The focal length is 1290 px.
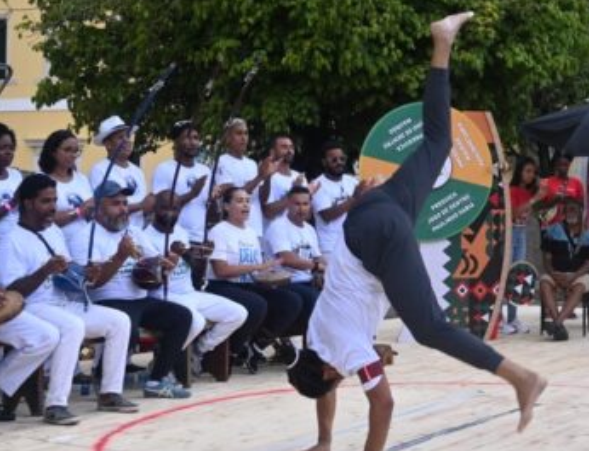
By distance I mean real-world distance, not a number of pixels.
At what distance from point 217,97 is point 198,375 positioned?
11458 mm

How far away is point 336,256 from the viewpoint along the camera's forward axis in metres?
6.79

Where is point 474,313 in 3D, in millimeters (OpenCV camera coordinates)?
(1740, 861, 12411)

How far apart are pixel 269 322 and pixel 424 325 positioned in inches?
176

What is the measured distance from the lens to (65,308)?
28.9ft

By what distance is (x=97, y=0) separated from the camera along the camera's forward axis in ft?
74.9

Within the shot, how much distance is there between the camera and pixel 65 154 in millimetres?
9346

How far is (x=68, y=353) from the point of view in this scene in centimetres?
849

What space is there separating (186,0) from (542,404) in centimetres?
1360

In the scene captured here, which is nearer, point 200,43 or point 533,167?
point 533,167

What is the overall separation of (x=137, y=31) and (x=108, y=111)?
1.78 metres

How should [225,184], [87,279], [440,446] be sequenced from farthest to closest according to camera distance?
[225,184], [87,279], [440,446]

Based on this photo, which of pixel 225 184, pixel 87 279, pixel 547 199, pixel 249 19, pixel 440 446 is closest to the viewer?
pixel 440 446

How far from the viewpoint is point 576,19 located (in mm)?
21663

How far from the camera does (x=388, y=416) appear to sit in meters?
6.66

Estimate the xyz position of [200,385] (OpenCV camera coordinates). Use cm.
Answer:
(-73, 125, 1021)

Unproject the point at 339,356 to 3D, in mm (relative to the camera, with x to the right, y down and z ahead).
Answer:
(234, 675, 6662)

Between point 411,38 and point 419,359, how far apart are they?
9.72 meters

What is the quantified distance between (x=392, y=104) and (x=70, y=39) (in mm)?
6030

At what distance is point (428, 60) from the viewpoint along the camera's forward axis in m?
20.8

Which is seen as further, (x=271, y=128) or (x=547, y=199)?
(x=271, y=128)

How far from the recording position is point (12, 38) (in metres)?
38.9

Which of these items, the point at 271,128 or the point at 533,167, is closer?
the point at 533,167
